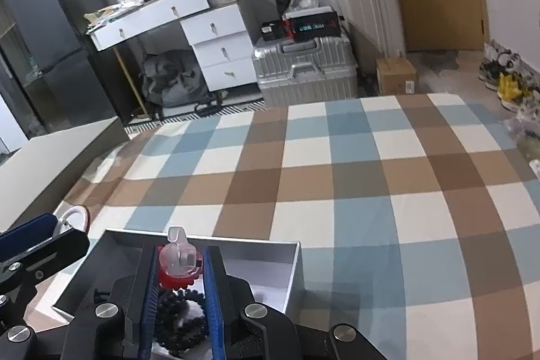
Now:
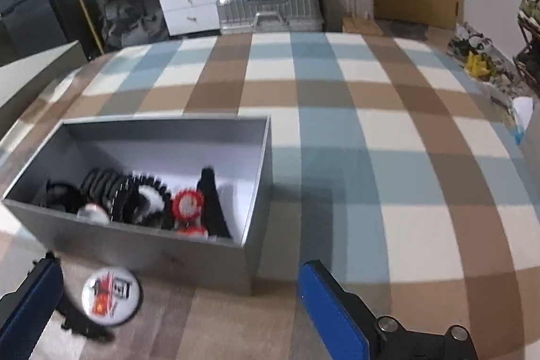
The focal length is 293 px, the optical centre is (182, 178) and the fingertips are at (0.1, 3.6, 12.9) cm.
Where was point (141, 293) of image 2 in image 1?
out of view
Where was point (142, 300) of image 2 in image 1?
out of view
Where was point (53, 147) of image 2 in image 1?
[98, 254]
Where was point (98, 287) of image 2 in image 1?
out of view
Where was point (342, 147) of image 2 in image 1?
[374, 244]
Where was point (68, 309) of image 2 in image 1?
out of view
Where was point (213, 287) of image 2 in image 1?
out of view
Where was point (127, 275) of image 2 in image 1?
out of view
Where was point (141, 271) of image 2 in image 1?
out of view
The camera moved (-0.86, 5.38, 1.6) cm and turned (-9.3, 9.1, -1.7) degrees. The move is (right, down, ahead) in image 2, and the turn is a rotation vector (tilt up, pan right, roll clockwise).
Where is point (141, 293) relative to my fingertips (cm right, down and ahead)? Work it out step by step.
In image 1: out of view, so can't triangulate
Depth: about 18.6 cm
Right of the camera: about -2.7 cm
Down from the camera: about 7.8 cm
From the fingertips = (right, down, depth) - fingertips = (-2.7, 7.8, 18.6) - (0.1, 3.6, 12.9) = (-2.8, 4.2, 5.7) cm
Between the fingers? no
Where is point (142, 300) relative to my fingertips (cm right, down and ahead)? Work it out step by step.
In image 1: out of view, so can't triangulate
Depth: about 18.3 cm
Right of the camera: about -2.7 cm
Down from the camera: about 8.2 cm
From the fingertips = (right, down, depth) - fingertips = (-2.7, 8.2, 18.3) - (0.1, 3.6, 12.9) = (-2.8, 4.6, 5.4) cm
Between the fingers? no
